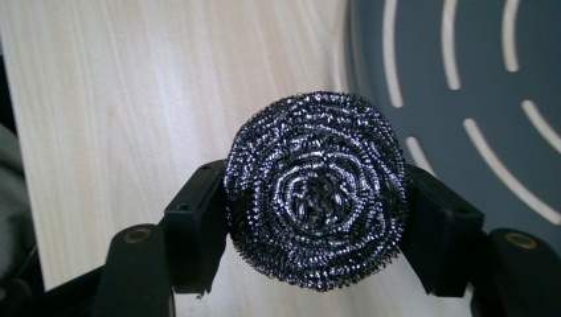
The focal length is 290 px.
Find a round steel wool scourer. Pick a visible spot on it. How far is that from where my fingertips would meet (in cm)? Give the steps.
Where the fingertips would meet: at (302, 175), depth ≈ 11.2 cm
Round steel wool scourer: at (316, 180), depth ≈ 6.5 cm
Forward = object depth - fingertip depth = 6.5 - 11.2 = -4.7 cm
Right of the fingertips ≈ -0.1 cm
Down from the fingertips ≈ -0.2 cm
Total distance = √(forward² + right² + down²) = √((-4.7)² + (-0.1)² + (-0.2)²) = 4.7 cm
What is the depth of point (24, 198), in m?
0.291
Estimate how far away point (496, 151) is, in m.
0.189
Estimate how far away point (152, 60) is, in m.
0.205
